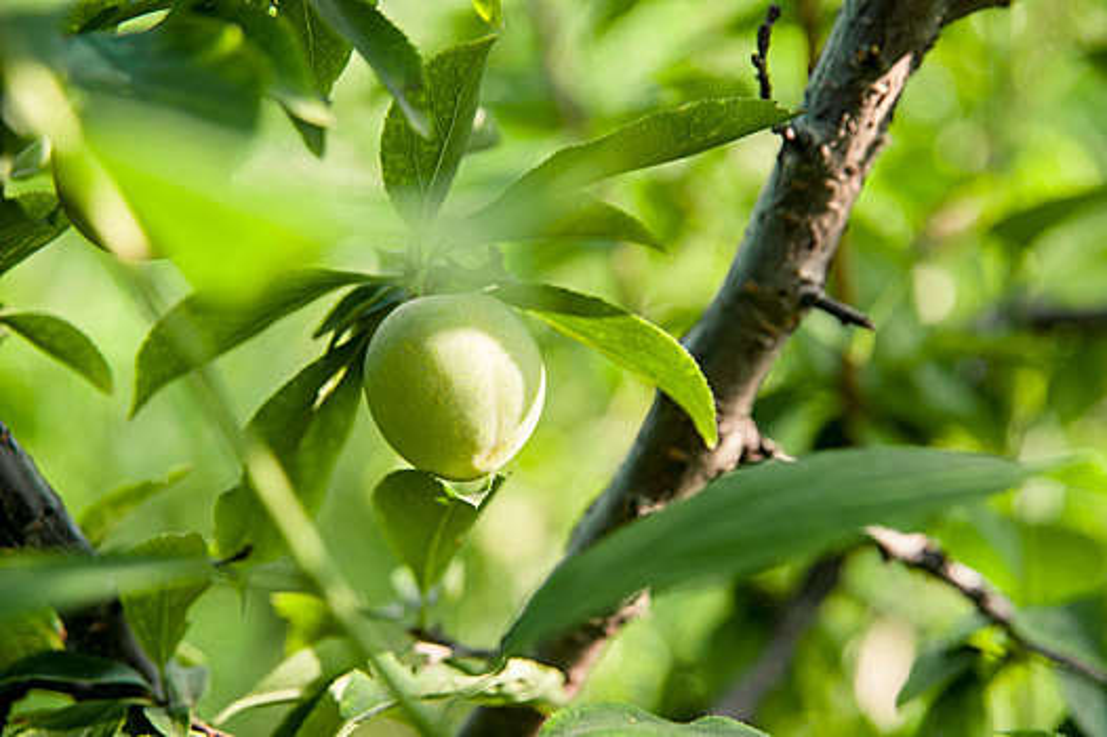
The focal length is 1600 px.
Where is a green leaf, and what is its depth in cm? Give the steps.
Position in the image: (756, 525)
Edge pixels: (508, 634), (1013, 462)
Size in pixels = √((1013 - 508)² + (634 - 462)²) = 533 px
Physical size ≈ 8.8 cm
Depth = focal length · physical size / size in pixels = 1600 · 8.8 / 533 = 26.4 cm
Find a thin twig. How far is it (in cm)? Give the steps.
Position in the image: (834, 308)
Edge pixels: (800, 293), (874, 327)
Size in pixels = √((874 - 800)² + (327 - 293)²) = 81 px
Physical size ≈ 1.9 cm
Depth = focal length · physical size / size in pixels = 1600 · 1.9 / 81 = 37.5 cm
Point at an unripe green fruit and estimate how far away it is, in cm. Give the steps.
Position in the image: (455, 384)
Edge pixels: (419, 297), (491, 472)
Size in pixels = √((491 - 419)² + (472 - 297)²) = 189 px
Physical size ≈ 3.9 cm
Depth = focal length · physical size / size in pixels = 1600 · 3.9 / 189 = 33.0 cm
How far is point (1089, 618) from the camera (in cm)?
47.3
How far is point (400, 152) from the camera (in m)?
0.340
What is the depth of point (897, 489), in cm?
26.7
